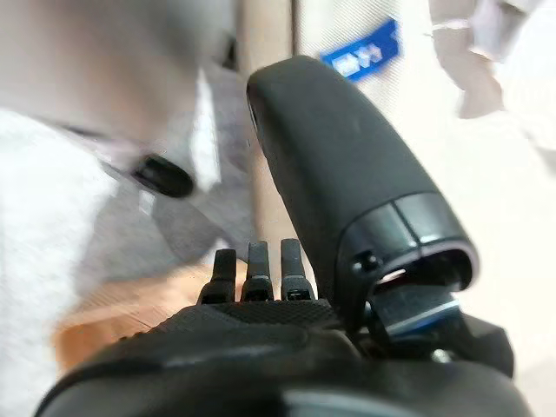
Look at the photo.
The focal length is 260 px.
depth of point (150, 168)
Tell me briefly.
Point (150, 168) lies at roughly 71.2 cm from the camera.
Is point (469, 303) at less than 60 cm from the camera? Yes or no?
yes
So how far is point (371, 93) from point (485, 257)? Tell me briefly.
The vector from point (371, 93) to point (485, 257) has a length of 25.5 cm.
